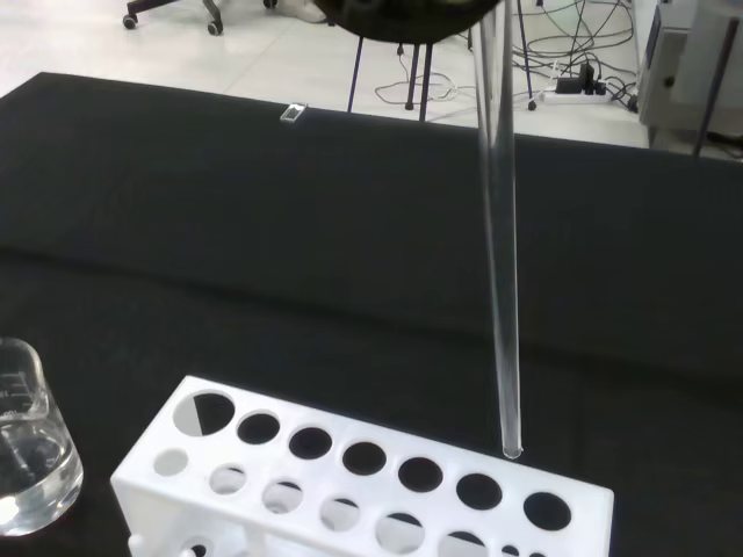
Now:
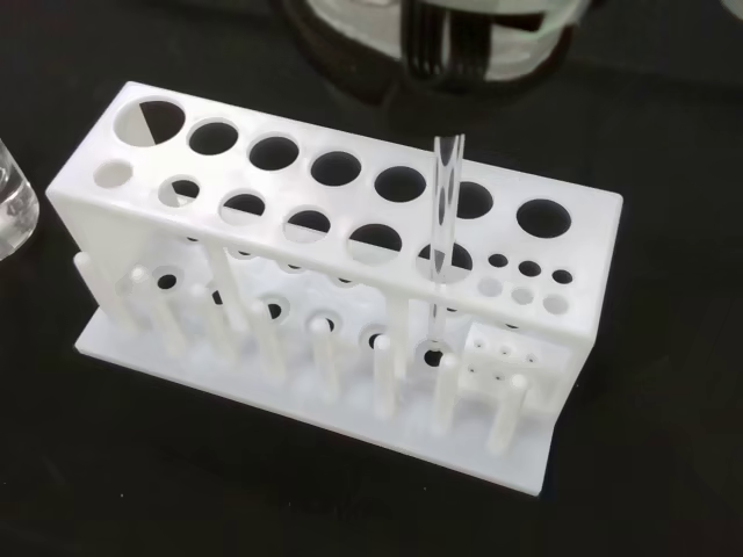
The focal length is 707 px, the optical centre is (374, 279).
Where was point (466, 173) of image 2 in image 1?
[477, 465]
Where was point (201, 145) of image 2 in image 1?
[247, 434]
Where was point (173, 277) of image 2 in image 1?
[203, 548]
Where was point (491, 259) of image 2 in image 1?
[504, 550]
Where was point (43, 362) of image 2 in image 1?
out of view
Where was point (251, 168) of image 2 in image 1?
[290, 457]
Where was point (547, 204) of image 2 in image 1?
[549, 497]
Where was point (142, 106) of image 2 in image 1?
[196, 397]
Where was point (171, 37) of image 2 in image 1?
[211, 316]
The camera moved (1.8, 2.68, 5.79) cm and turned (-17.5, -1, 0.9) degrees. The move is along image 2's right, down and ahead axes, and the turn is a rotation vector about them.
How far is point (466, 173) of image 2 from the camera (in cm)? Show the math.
Same point in image 1: (477, 465)
Lens distortion: small
Corrected for the turn = (477, 465) rotated by (17.5, 1, -0.9) degrees = (487, 243)
Shift in y = 243 - 173 = 70 px
Pixels from centre = 243 - 279 = -36 px
Depth = (focal length * move down - pixels from centre * move ahead) / shift = (707 * 2.68 - (-36) * 5.79) / 70 = (1894.76 - (-208.44)) / 70 = 2103.2 / 70 = 30.0 cm
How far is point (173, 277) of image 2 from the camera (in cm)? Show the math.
Same point in image 1: (203, 548)
Lens distortion: small
Corrected for the turn = (203, 548) rotated by (17.5, 1, -0.9) degrees = (229, 322)
Shift in x = 229 - 173 = 56 px
Pixels from centre = 229 - 374 = -145 px
Depth = (focal length * move right - pixels from centre * move ahead) / shift = (707 * 1.8 - (-145) * 5.79) / 56 = (1272.6 - (-839.55)) / 56 = 2112.15 / 56 = 37.7 cm
